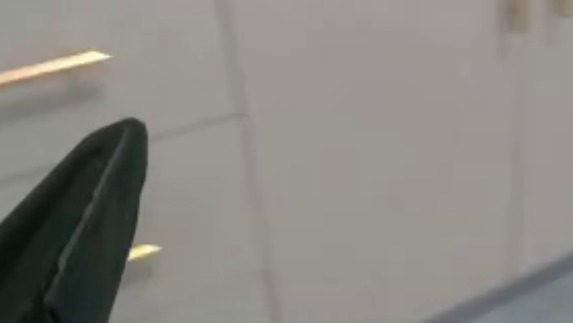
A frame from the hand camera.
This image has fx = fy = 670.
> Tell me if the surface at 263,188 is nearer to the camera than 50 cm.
no
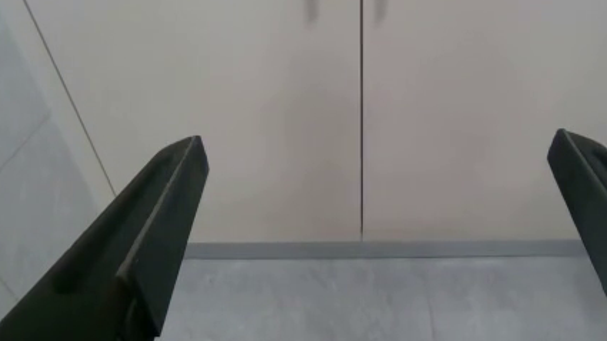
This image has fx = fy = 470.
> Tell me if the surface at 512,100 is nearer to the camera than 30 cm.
no
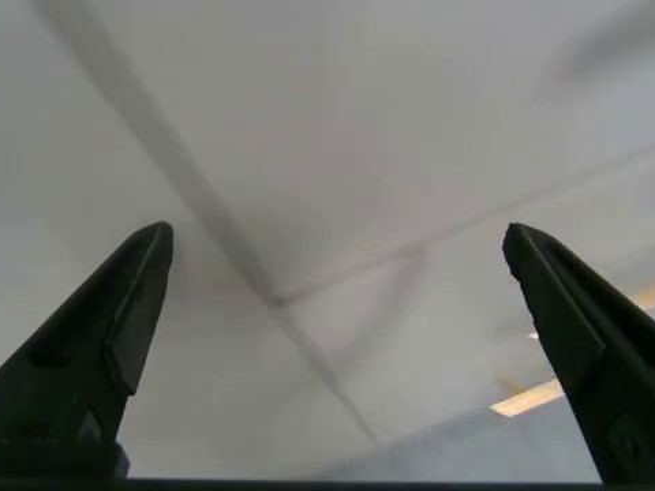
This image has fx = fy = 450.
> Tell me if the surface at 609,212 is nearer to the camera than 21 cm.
no
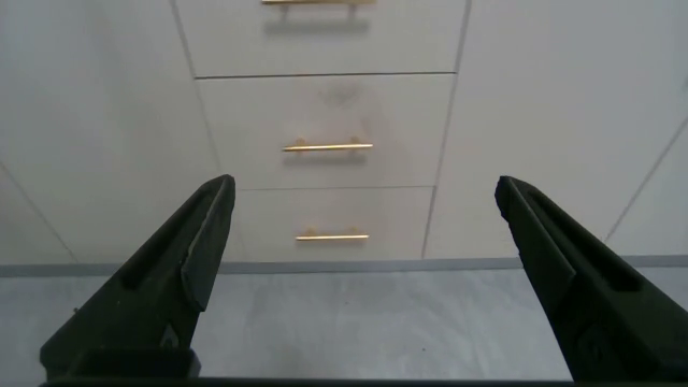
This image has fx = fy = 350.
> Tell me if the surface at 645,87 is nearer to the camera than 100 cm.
yes
